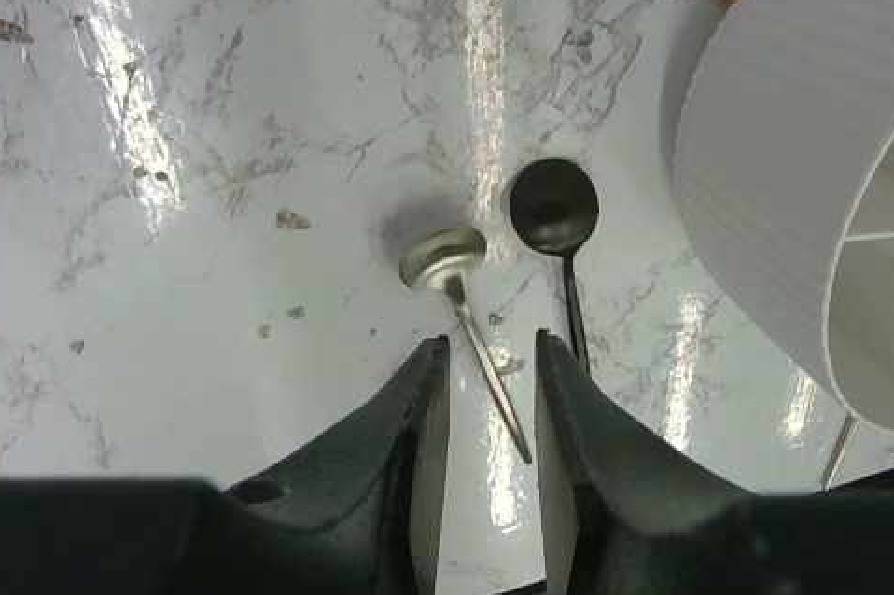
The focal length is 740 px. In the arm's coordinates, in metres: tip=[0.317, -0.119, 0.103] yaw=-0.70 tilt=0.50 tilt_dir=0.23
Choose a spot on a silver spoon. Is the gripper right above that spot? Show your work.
Silver spoon: pixel (447, 258)
Spot straight below the gripper: (399, 185)
Offset right in the picture ≈ 0.012 m
Offset up in the picture ≈ -0.023 m
Picture right, in the arm's axes = (cos(yaw), sin(yaw)) = (cos(-0.70), sin(-0.70)) = (0.765, -0.644)
Picture up, in the arm's axes = (-sin(yaw), cos(yaw)) = (0.644, 0.765)
Move = offset right × picture right + offset up × picture up = 0.012 × (0.765, -0.644) + (-0.023) × (0.644, 0.765) = (-0.006, -0.025) m
Target = tip + move = (0.317, -0.119) + (-0.006, -0.025) = (0.311, -0.144) m
Length of the move = √((-0.006)² + (-0.025)²) = 0.026 m
Lined up (within 0.02 m)? 0.026 ≥ 0.02, so no
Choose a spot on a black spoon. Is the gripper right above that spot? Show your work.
Black spoon: pixel (553, 202)
Spot straight below the gripper: (399, 185)
Offset right in the picture ≈ 0.049 m
Offset up in the picture ≈ -0.011 m
Picture right, in the arm's axes = (cos(yaw), sin(yaw)) = (cos(-0.70), sin(-0.70)) = (0.765, -0.644)
Picture up, in the arm's axes = (-sin(yaw), cos(yaw)) = (0.644, 0.765)
Move = offset right × picture right + offset up × picture up = 0.049 × (0.765, -0.644) + (-0.011) × (0.644, 0.765) = (0.030, -0.040) m
Target = tip + move = (0.317, -0.119) + (0.030, -0.040) = (0.347, -0.159) m
Length of the move = √(0.030² + (-0.040)²) = 0.050 m
Lined up (within 0.02 m)? 0.050 ≥ 0.02, so no
